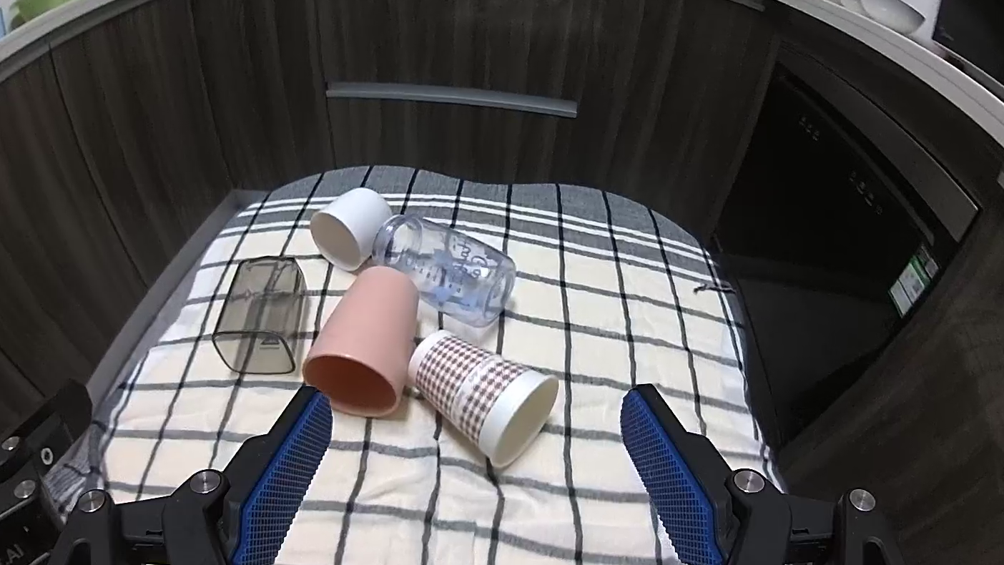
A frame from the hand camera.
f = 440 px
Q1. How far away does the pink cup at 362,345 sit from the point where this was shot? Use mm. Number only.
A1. 291

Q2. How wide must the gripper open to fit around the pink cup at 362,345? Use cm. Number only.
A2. 6.7

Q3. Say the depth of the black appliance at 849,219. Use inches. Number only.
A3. 18.7

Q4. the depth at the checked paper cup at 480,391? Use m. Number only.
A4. 0.279

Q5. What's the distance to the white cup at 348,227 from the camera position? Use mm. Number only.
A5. 396

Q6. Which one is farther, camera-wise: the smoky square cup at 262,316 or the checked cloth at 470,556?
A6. smoky square cup

